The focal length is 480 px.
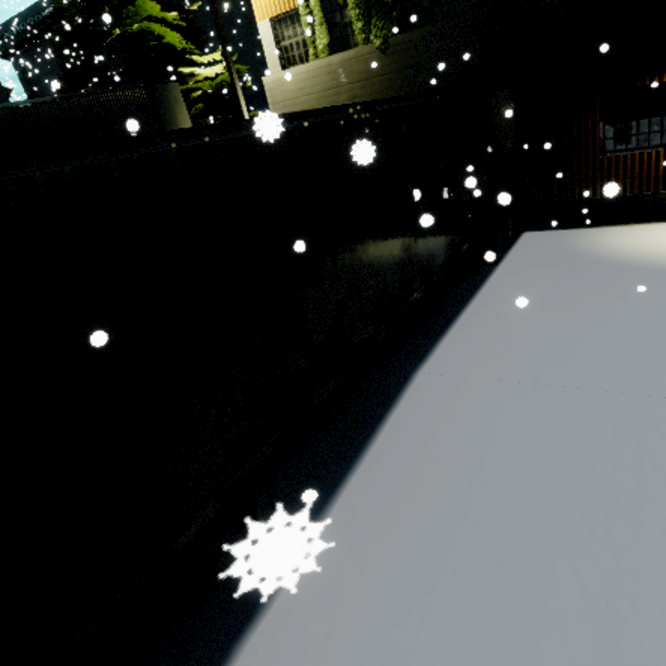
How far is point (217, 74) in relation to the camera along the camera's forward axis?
15.4 meters

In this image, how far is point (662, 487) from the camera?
182 inches

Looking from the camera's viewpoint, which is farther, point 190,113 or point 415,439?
point 190,113

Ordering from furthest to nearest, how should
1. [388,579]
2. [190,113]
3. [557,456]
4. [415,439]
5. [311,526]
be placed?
1. [190,113]
2. [415,439]
3. [557,456]
4. [388,579]
5. [311,526]

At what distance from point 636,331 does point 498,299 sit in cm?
255

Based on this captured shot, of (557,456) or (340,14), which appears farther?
(340,14)

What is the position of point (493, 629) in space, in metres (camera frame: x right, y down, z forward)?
(1.25, 2.29, 3.88)

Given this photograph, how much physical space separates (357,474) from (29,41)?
49.8 metres

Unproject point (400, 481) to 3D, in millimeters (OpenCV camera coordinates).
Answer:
(750, 1630, 5416)

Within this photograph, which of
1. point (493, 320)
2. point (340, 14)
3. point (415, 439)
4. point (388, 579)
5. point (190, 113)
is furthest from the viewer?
point (190, 113)

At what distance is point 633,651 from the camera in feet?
11.6

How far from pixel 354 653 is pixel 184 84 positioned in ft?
51.0

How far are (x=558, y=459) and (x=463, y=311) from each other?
4211mm

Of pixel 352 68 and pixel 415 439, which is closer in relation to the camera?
pixel 415 439

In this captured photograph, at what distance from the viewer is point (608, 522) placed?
4451 mm

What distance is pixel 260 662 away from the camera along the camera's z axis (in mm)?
4061

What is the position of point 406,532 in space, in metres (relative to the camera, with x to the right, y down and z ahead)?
(0.72, 1.94, 4.82)

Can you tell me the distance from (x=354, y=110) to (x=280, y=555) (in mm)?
5837

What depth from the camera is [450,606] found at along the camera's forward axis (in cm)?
410

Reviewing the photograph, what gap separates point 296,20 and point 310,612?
15.2 m

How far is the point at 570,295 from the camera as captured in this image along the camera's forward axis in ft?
29.0

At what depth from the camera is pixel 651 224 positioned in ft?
39.2

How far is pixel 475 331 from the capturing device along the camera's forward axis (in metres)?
8.16
